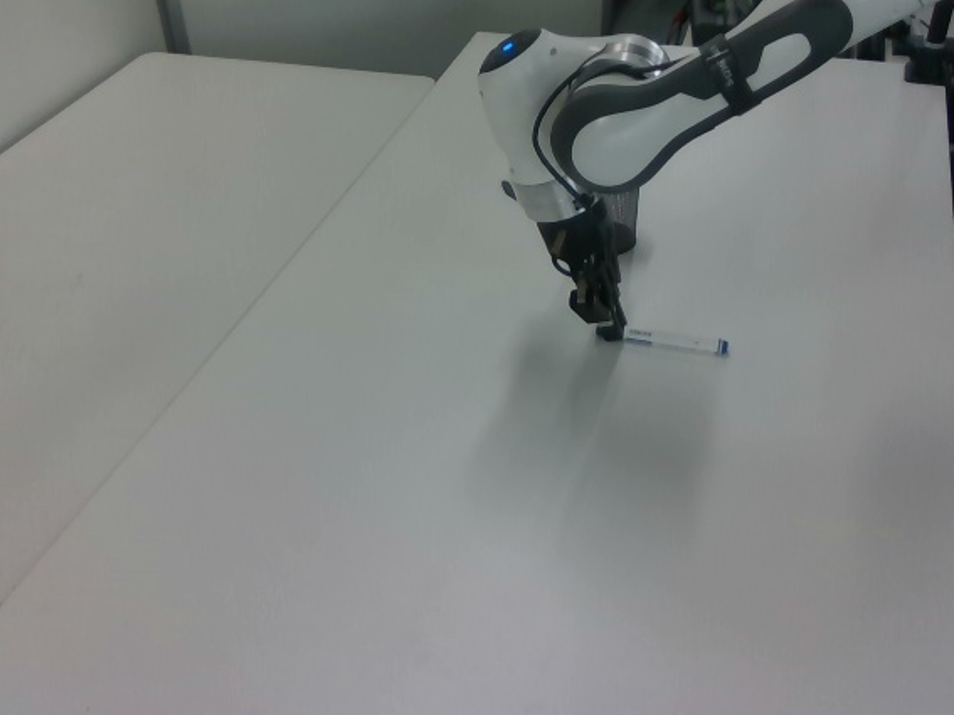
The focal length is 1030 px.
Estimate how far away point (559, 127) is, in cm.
90.7
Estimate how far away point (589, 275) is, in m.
1.078
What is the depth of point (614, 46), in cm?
95.6
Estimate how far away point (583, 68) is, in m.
0.955
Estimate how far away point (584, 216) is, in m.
1.051
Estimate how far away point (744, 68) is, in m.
0.838
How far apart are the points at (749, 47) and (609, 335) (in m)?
0.399
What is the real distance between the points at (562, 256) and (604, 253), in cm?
6.2
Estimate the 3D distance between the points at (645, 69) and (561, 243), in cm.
21.0
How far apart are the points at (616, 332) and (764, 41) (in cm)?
40.2
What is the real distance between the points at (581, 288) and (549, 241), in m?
0.060
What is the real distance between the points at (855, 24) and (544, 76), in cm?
27.1
